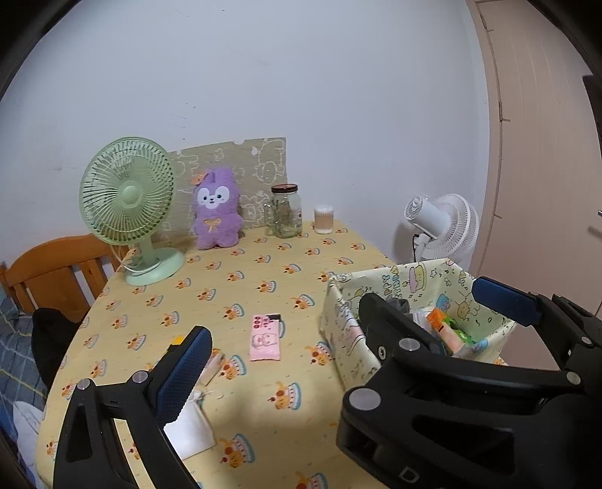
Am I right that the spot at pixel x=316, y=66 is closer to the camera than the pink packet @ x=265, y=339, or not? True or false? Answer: False.
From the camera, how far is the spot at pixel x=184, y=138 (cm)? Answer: Around 53.3 cm.
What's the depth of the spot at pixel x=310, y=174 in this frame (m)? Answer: Around 0.698 m.
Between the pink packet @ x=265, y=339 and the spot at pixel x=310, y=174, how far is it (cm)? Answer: Around 55.7 cm.
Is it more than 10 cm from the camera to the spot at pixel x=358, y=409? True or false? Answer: False.
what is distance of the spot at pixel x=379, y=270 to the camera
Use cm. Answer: Around 27.7 cm.
